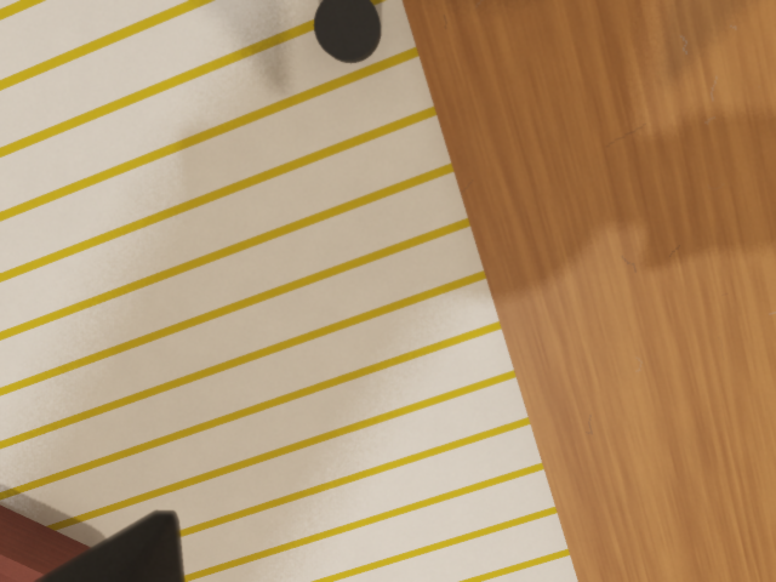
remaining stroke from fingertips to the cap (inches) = 4.0
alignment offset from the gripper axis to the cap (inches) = 1.2 to the left, then 3.5 up
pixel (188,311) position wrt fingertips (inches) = 3.3 to the left, then 0.3 up, then 4.5 forward
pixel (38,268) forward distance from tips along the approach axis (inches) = 4.5
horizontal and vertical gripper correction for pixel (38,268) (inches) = 5.1 to the left, then 0.8 up
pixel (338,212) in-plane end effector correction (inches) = 1.4 to the left, then 1.5 up
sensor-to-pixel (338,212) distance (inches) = 8.1
